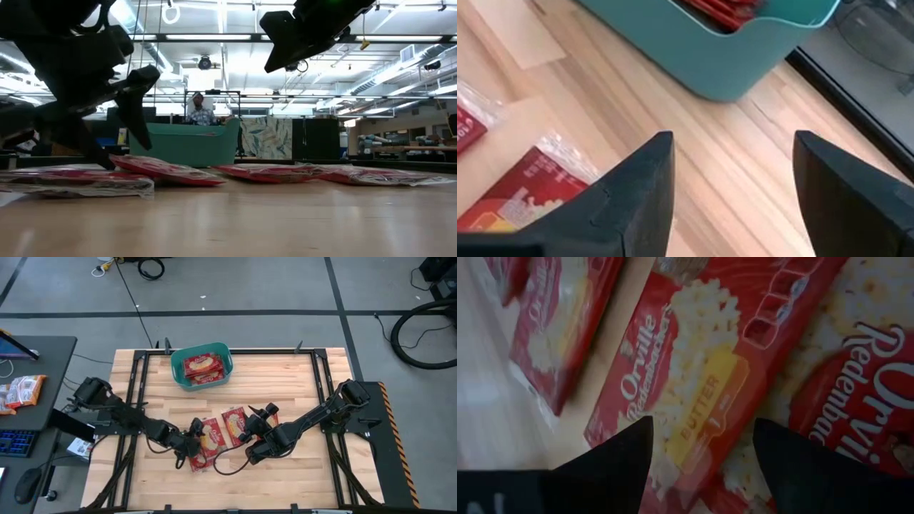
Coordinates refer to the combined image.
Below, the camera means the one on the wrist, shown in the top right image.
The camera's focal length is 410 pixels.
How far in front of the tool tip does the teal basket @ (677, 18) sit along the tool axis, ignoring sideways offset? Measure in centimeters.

Estimated 23.6 cm.

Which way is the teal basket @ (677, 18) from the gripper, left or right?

Left, as far as I can tell.

